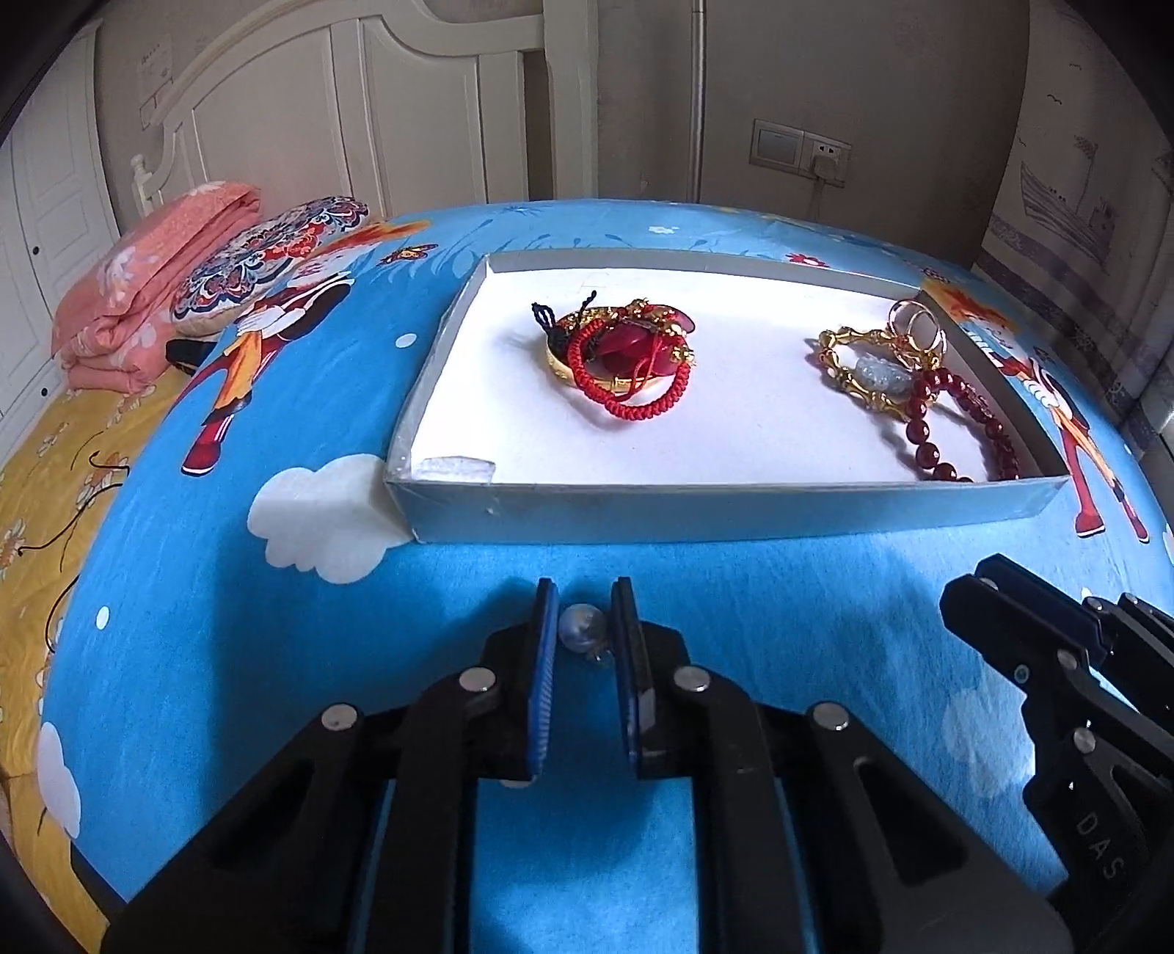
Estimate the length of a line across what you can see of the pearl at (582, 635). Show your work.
Real size: about 1.4 cm
Edge pixels: (582, 603), (582, 654)
Size in the image = 654 - 603 = 51 px
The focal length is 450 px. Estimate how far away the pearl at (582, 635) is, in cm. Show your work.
Depth = focal length * real size / size in the image = 450 * 1.4 / 51 = 12.4 cm
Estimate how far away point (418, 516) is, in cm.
13.5
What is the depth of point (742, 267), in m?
0.24
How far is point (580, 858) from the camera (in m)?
0.09
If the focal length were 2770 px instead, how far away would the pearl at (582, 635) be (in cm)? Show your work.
Depth = focal length * real size / size in the image = 2770 * 1.4 / 51 = 76.0 cm
